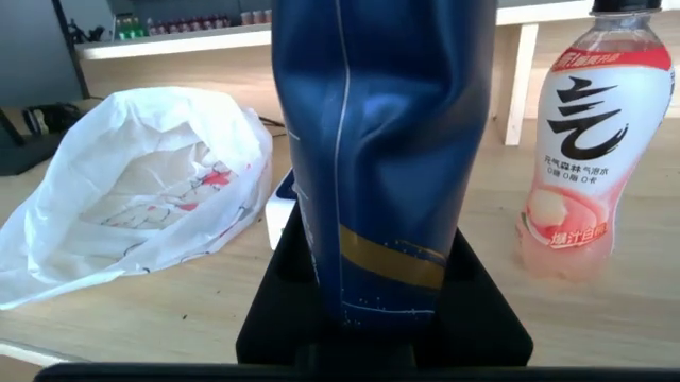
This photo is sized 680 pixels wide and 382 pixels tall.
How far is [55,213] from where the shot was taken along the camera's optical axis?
390 mm

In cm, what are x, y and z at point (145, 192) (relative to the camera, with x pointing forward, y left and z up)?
(49.8, 27.8, 0.0)

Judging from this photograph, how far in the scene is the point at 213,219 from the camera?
1.214ft

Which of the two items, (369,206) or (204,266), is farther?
(204,266)

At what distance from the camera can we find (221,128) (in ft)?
1.671

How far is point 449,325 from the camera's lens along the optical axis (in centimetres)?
6.8

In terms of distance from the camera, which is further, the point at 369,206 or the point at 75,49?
the point at 75,49

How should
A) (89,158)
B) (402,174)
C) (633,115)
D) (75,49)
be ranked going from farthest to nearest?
(75,49) > (89,158) > (633,115) > (402,174)

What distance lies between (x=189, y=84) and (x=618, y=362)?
0.751m

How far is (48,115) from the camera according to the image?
2.563 feet

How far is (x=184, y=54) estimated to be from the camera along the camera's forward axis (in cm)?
65.5

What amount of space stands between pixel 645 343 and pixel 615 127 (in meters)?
0.150

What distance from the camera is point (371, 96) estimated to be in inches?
1.86

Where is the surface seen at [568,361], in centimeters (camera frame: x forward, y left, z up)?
(22.7, -15.3, -11.1)

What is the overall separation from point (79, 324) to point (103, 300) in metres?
0.026

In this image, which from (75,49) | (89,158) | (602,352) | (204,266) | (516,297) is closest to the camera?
(602,352)

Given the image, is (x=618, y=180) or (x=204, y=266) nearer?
(x=618, y=180)

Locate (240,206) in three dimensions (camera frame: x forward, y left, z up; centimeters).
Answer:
(38.9, 10.9, -1.5)

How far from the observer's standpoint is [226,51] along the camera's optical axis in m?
0.630

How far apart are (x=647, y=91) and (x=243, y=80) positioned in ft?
1.990

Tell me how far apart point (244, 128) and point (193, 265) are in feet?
0.698

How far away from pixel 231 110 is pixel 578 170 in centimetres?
43.1

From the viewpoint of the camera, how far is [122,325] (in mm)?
299
